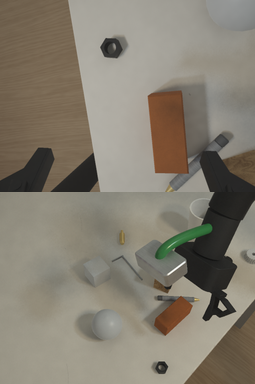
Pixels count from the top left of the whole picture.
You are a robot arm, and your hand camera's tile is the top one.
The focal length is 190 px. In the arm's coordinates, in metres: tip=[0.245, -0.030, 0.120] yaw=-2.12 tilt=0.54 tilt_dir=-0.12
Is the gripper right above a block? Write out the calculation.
Block: at (168, 132)
Where the gripper would land: (150, 117)
Offset right in the image ~ 0.020 m
Offset up in the image ~ -0.005 m
Image right, in the arm's axes = (cos(yaw), sin(yaw)) = (cos(-2.12), sin(-2.12)) = (-0.522, -0.853)
Image up, in the arm's axes = (-sin(yaw), cos(yaw)) = (0.853, -0.522)
Move = offset right * image right + offset up * image up = 0.020 * (-0.522, -0.853) + (-0.005) * (0.853, -0.522) = (-0.015, -0.014) m
Goal = tip + move = (0.245, -0.030) + (-0.015, -0.014) = (0.230, -0.044) m
Distance to move = sqrt((-0.015)**2 + (-0.014)**2) = 0.021 m
Lined up (within 0.02 m)? 0.021 >= 0.02, so no
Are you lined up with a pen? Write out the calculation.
Pen: at (195, 164)
Where the gripper would land: (150, 117)
Offset right in the image ~ 0.047 m
Offset up in the image ~ -0.042 m
Image right, in the arm's axes = (cos(yaw), sin(yaw)) = (cos(-2.12), sin(-2.12)) = (-0.522, -0.853)
Image up, in the arm's axes = (-sin(yaw), cos(yaw)) = (0.853, -0.522)
Move = offset right * image right + offset up * image up = 0.047 * (-0.522, -0.853) + (-0.042) * (0.853, -0.522) = (-0.060, -0.018) m
Goal = tip + move = (0.245, -0.030) + (-0.060, -0.018) = (0.185, -0.048) m
Distance to move = sqrt((-0.060)**2 + (-0.018)**2) = 0.063 m
Lined up (within 0.02 m)? 0.063 >= 0.02, so no
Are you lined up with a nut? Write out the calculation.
Nut: at (106, 45)
Where the gripper would land: (150, 117)
Offset right in the image ~ -0.049 m
Offset up in the image ~ 0.074 m
Image right, in the arm's axes = (cos(yaw), sin(yaw)) = (cos(-2.12), sin(-2.12)) = (-0.522, -0.853)
Image up, in the arm's axes = (-sin(yaw), cos(yaw)) = (0.853, -0.522)
Move = offset right * image right + offset up * image up = -0.049 * (-0.522, -0.853) + 0.074 * (0.853, -0.522) = (0.089, 0.003) m
Goal = tip + move = (0.245, -0.030) + (0.089, 0.003) = (0.334, -0.027) m
Distance to move = sqrt(0.089**2 + 0.003**2) = 0.089 m
Lined up (within 0.02 m)? 0.089 >= 0.02, so no
